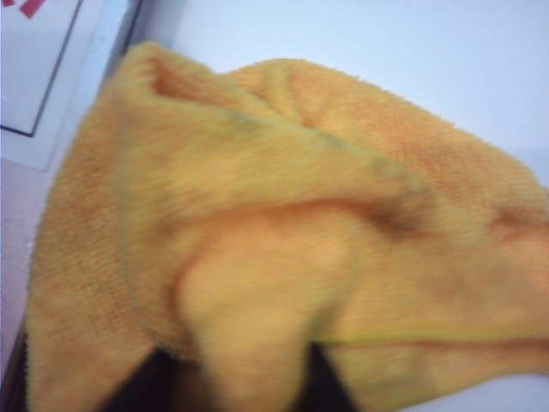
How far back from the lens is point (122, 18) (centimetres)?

11.7 cm

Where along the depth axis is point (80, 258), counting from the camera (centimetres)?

9.7 cm

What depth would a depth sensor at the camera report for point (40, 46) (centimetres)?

11.6 cm

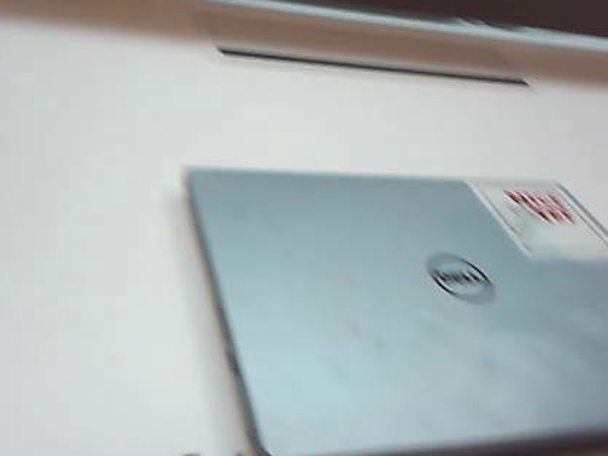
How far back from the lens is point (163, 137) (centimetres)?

51.8 cm

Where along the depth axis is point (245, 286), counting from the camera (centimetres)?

38.0 cm

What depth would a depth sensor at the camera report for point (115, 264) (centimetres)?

39.5 cm

